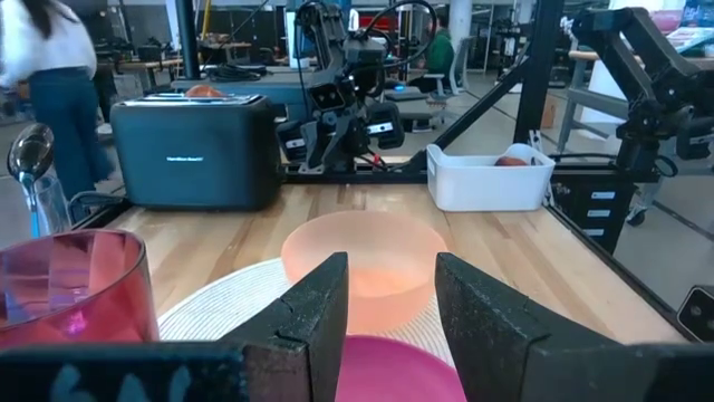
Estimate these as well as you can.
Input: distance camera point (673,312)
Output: Approx. 37.6cm.
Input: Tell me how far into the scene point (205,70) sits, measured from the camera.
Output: Approx. 115.8cm.
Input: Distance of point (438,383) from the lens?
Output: Approx. 28.5cm.
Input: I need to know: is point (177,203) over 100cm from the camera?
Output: Nope.
